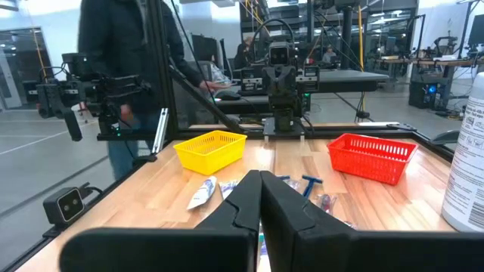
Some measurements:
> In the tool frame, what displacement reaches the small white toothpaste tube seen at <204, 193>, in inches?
left 3.0; down 7.6; forward 11.2
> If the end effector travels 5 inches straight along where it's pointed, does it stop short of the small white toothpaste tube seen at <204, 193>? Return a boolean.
true
